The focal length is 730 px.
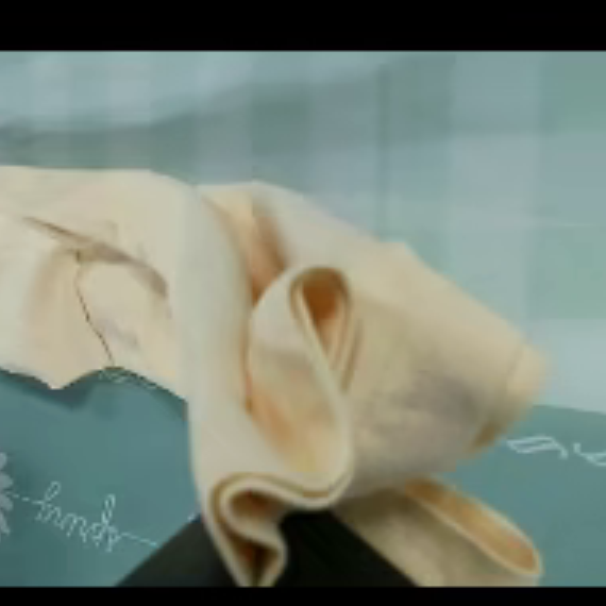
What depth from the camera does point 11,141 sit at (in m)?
0.528

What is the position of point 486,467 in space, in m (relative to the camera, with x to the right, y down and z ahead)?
(0.086, 0.077, 0.344)

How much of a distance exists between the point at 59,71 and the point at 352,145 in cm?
23.4

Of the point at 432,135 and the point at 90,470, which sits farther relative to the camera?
the point at 90,470

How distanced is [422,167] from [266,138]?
9.3 centimetres

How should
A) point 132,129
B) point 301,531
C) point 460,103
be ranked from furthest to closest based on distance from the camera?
point 132,129 → point 460,103 → point 301,531

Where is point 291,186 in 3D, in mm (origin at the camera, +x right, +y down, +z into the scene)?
(-6, -61, 391)

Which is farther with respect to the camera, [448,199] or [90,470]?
[90,470]

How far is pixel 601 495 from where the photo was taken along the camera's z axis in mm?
316

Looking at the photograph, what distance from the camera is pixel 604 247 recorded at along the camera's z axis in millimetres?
307

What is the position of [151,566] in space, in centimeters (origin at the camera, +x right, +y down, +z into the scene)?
(-2.9, 5.0, 13.4)

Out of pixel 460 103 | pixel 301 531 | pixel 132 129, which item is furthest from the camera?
pixel 132 129

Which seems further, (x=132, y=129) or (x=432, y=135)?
(x=132, y=129)

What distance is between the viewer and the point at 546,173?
31.7 centimetres

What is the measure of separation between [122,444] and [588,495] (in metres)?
0.301

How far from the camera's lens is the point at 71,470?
20.75 inches

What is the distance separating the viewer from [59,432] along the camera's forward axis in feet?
1.738

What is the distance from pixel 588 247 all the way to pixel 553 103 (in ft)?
0.198

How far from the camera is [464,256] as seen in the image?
1.120 ft

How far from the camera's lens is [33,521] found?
562 millimetres

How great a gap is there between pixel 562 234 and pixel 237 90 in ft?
0.623

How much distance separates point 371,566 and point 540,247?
218 millimetres

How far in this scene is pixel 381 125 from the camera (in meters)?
0.358
